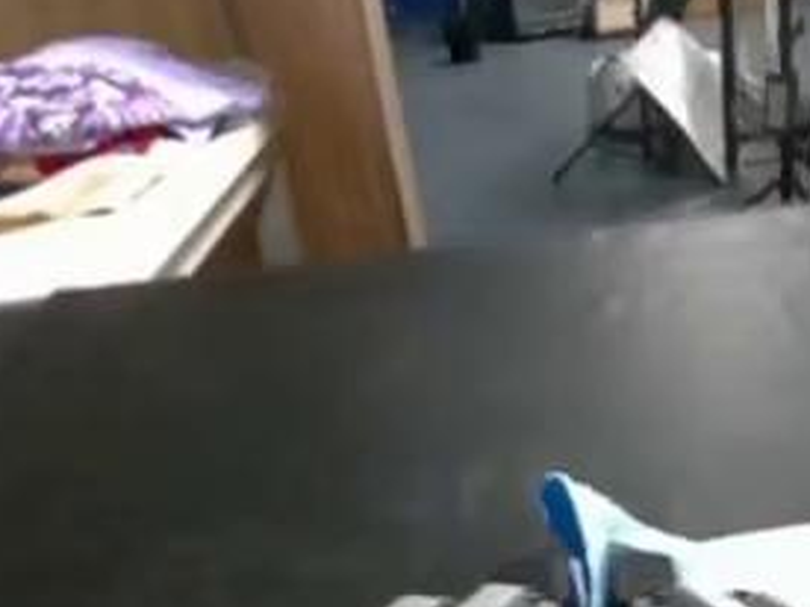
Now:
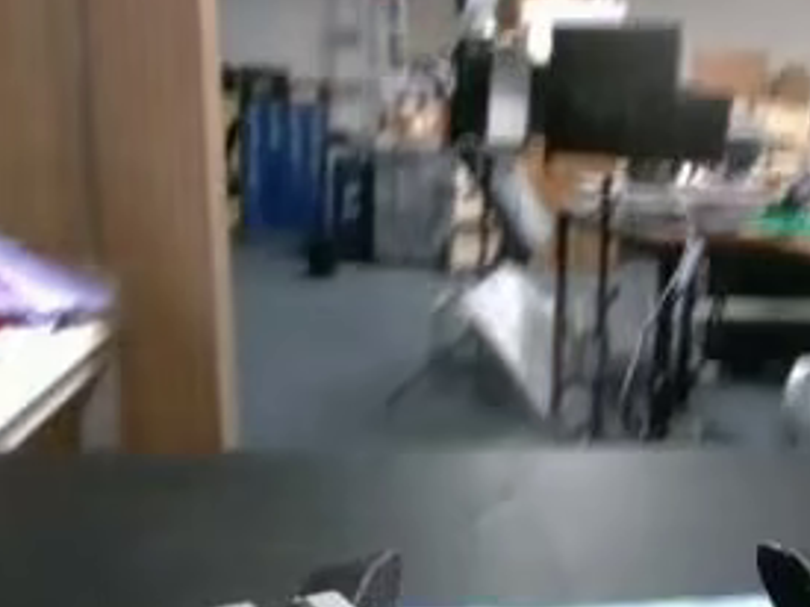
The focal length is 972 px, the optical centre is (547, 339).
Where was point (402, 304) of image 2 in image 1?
[552, 78]
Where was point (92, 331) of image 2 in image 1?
[252, 135]
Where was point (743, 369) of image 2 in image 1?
out of view
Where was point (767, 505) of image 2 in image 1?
out of view
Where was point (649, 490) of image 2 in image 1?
out of view
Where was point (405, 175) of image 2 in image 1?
out of view
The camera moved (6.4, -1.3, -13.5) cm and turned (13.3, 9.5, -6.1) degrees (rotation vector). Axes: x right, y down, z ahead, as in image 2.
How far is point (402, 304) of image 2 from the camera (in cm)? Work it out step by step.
In image 1: (552, 78)
Lens distortion: small
With the camera's turn undone = (552, 78) rotated by (-13.3, -9.5, 6.1) degrees = (407, 302)
Shift in x = 407 − 402 = 5 px, too small to triangulate
Estimated depth ≈ 527.8 cm
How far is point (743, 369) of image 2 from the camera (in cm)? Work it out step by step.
In image 1: out of view, so can't triangulate
Estimated depth ≈ 424.1 cm
